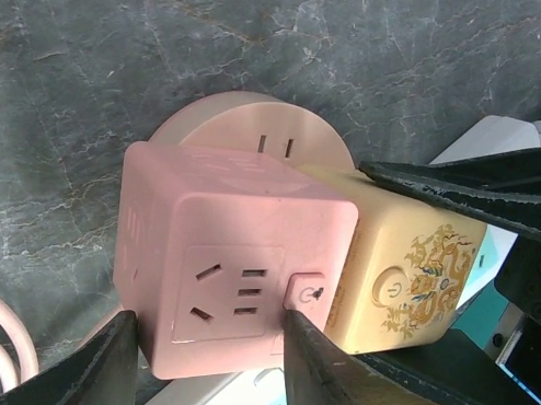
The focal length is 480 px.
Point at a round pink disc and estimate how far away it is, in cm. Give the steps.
Position in the image: (259, 124)
Edges: (175, 113), (342, 140)
Size in the image = √((342 - 175)² + (140 - 113)²) = 169 px
Physical size ≈ 7.0 cm
Depth = focal length × physical size / size in the image = 480 × 7.0 / 169 = 19.9 cm
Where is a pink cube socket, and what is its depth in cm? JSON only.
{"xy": [231, 272], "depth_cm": 13.3}
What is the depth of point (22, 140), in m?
0.18
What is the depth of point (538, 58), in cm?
25.6
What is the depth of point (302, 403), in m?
0.11
